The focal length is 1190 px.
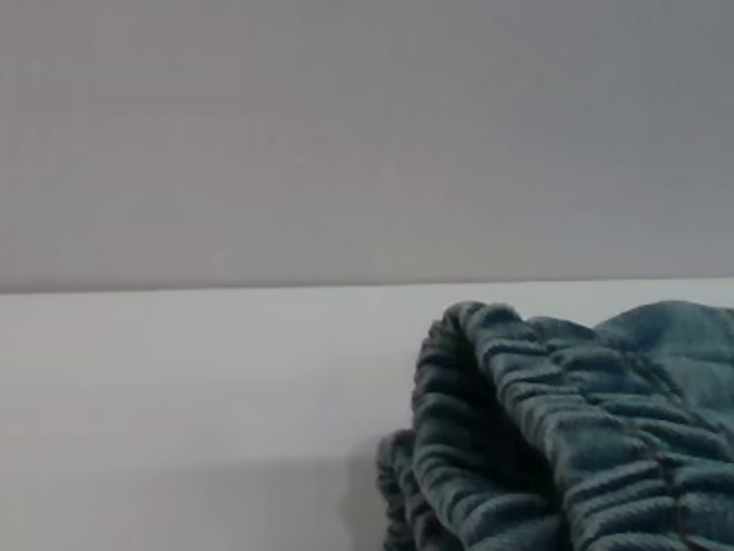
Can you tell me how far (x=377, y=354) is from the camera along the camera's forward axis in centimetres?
33.4

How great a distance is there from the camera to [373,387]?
321 millimetres

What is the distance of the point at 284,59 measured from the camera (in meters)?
0.313

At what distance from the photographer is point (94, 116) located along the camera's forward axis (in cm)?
30.7

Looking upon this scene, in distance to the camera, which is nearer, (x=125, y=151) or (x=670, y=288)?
(x=125, y=151)

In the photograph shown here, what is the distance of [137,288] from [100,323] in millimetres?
20

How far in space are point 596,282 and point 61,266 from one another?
172 millimetres

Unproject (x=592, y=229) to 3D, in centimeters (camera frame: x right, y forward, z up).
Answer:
(7.1, 37.9, 1.5)

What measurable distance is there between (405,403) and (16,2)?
14.1cm

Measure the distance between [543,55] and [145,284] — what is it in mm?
131

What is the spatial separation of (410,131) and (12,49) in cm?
11.1

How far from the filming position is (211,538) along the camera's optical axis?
0.264 metres

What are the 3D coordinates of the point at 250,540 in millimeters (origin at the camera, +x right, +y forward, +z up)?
(-26, 265, -59)

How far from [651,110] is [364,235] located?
0.094 m

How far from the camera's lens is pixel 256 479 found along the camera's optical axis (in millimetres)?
282

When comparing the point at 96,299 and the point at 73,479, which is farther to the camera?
the point at 96,299

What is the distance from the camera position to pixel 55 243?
32.5cm

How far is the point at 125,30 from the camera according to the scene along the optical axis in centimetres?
29.6

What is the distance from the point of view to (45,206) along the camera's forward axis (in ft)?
1.042

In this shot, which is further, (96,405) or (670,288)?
(670,288)

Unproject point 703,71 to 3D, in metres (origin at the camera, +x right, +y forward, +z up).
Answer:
(0.100, 0.355, 0.061)
